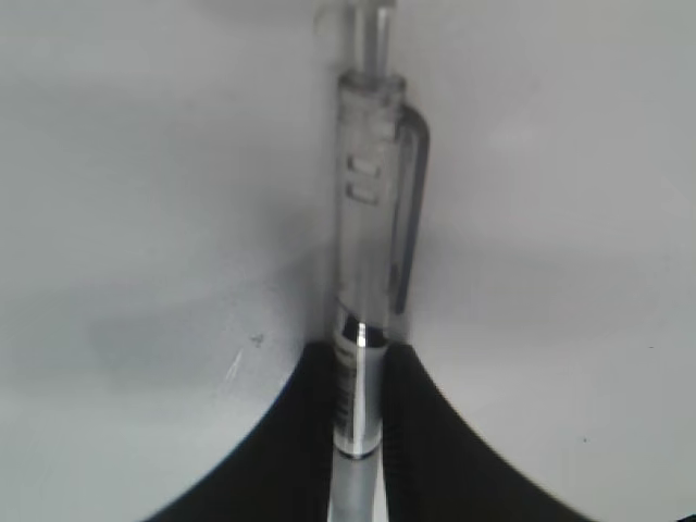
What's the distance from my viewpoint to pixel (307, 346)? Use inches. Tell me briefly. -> It's roughly 4.4 inches from the lens.
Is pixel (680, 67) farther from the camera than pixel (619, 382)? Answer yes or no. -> no
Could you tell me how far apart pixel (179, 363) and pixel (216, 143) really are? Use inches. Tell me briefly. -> About 1.9 inches apart.
